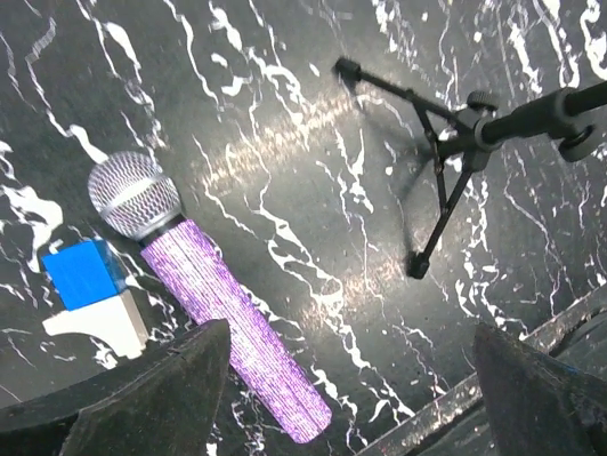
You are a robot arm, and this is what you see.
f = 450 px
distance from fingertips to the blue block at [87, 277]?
8.6 inches

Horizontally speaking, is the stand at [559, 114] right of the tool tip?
yes

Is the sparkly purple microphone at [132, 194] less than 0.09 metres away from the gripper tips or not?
no

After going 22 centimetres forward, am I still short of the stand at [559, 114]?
no

